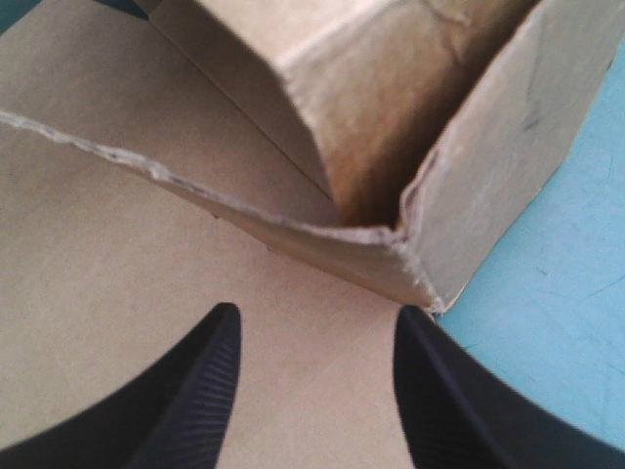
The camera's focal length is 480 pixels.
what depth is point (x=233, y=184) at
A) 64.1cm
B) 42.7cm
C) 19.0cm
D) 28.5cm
D
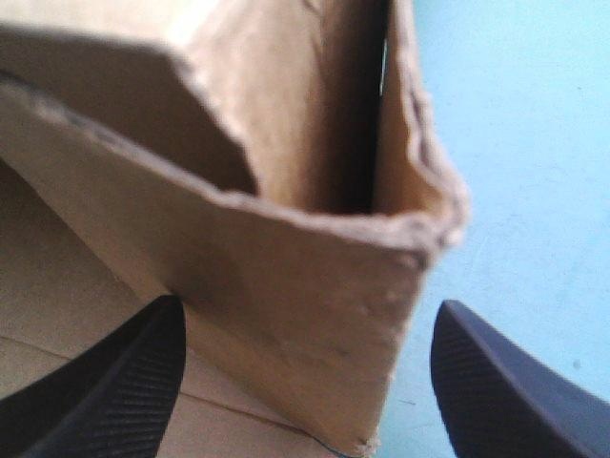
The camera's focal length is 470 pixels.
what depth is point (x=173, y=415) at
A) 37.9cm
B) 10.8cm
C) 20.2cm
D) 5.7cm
C
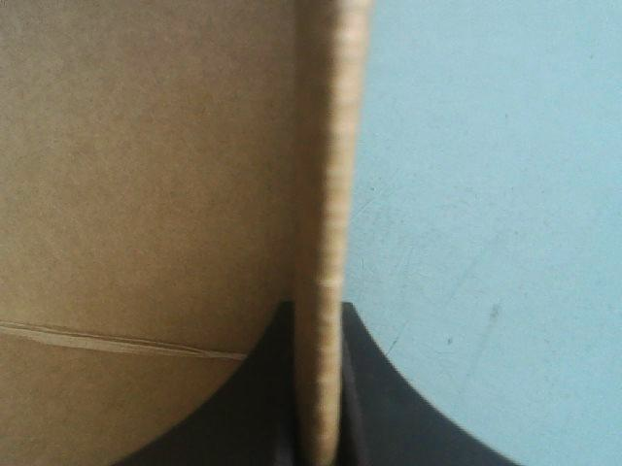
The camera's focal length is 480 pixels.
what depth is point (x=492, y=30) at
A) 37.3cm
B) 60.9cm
A
